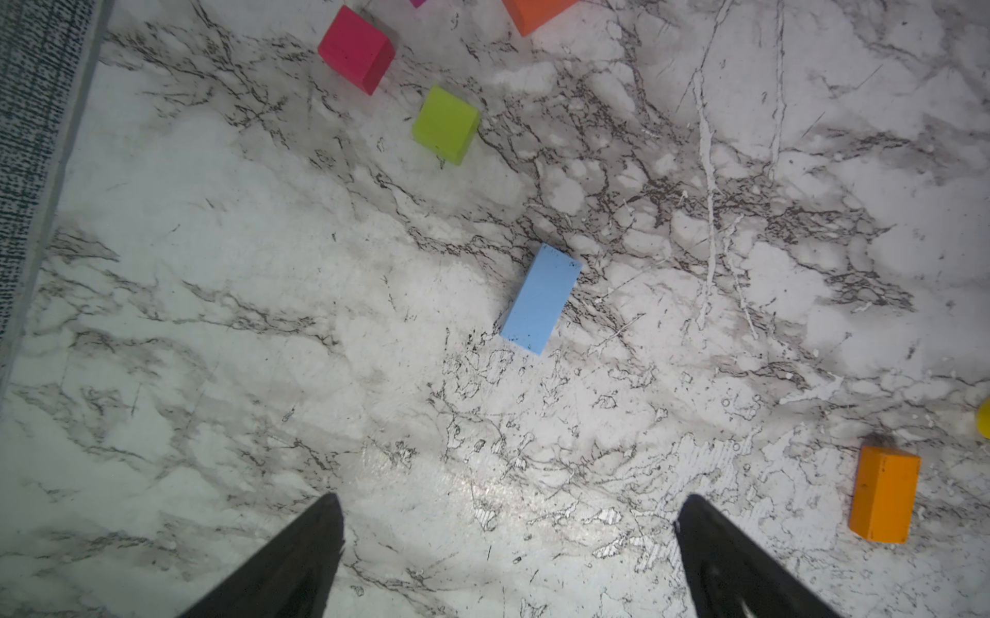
### Direction check: does moving the orange base block at (888, 466) to the light blue block at (551, 277) mean going left or right in the image?
left

### From the camera's view, is the magenta block at (356, 48) to the left of my hand?
yes

### If the gripper wants to steer clear of the yellow-green block at (445, 127), which way should it move laterally?
right

